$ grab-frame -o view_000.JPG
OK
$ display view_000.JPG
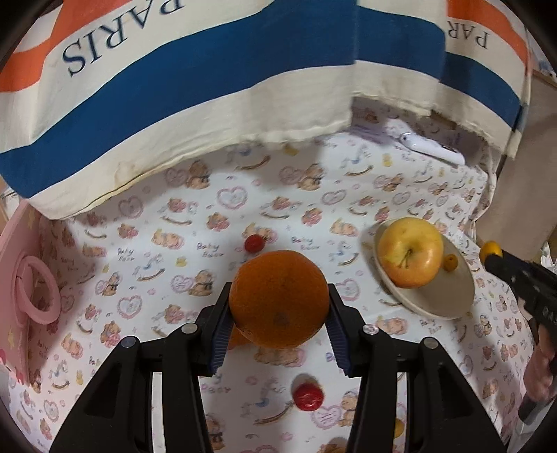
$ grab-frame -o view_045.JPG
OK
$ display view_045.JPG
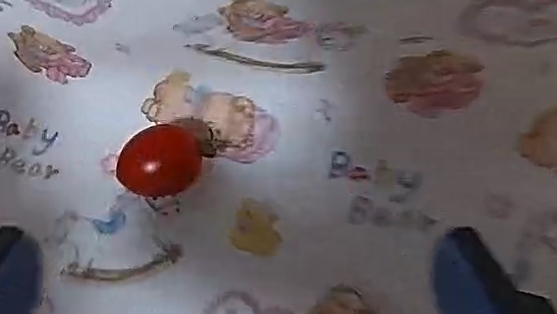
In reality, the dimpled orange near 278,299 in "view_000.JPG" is 4.8 centimetres wide.
